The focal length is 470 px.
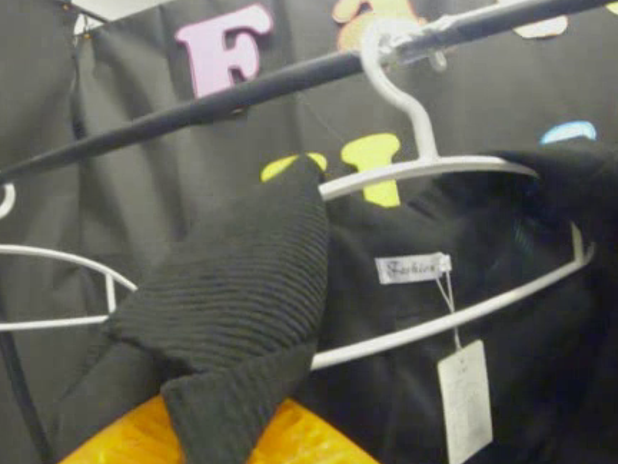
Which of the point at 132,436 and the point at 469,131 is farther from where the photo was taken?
the point at 469,131

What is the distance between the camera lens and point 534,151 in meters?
0.272

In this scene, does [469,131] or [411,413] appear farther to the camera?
[469,131]

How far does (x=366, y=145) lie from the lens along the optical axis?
43.83 inches

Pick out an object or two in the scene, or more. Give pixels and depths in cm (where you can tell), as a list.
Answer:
- white hanger (425,145)
- sweater (235,304): 12.8 cm
- black rail (228,103): 30.6 cm
- paper tag (465,401): 26.9 cm

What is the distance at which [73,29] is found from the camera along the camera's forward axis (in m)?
1.305

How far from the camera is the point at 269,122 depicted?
1191mm

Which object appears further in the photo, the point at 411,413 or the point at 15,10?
the point at 15,10

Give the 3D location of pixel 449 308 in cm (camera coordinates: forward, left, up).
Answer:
(27.8, -9.0, -5.7)

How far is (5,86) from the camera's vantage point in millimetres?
1010

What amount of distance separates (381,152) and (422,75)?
0.259 meters

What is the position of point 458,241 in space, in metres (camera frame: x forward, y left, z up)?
(0.288, -0.097, -0.010)

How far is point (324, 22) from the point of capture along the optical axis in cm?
115.5

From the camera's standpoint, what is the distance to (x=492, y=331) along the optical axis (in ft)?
0.935

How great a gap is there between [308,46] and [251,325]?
120.3 centimetres

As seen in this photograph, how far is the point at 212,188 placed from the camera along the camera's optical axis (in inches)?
47.88

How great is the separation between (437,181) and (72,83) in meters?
1.393

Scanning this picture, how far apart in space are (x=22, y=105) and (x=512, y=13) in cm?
128.0
